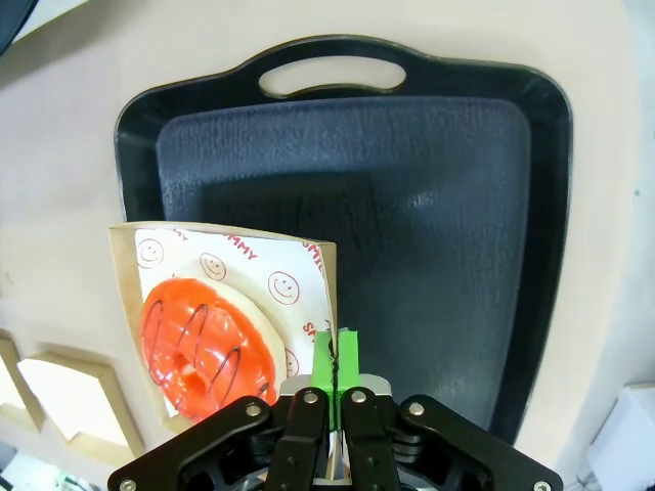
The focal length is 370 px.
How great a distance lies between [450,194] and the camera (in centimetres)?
22.3

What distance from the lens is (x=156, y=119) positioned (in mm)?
219

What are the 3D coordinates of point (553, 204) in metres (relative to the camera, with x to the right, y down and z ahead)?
(0.140, -0.031, 0.201)

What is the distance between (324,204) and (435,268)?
0.08 meters

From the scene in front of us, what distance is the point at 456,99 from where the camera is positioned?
20.4cm

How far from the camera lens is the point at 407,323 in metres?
0.26

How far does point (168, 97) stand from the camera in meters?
0.20

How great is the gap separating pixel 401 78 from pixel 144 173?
17.9 cm

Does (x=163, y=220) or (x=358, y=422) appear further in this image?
(x=163, y=220)

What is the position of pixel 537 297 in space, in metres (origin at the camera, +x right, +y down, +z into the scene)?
(0.143, 0.029, 0.225)

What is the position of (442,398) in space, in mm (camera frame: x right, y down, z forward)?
(93, 117, 276)

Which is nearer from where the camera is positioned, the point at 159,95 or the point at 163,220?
the point at 159,95

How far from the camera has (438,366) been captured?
0.27m

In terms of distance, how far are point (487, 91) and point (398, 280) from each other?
0.14 m

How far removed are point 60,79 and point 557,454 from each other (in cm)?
58.6

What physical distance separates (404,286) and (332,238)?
2.31 inches

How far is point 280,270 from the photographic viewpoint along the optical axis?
158mm

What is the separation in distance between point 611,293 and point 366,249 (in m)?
0.20

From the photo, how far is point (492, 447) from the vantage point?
0.08 m

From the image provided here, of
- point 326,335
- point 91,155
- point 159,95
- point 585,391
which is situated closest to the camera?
point 326,335

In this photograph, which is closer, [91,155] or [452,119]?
[452,119]

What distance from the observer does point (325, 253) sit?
0.15m

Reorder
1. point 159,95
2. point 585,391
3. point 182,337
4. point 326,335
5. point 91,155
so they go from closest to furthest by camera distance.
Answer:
point 326,335, point 182,337, point 159,95, point 91,155, point 585,391
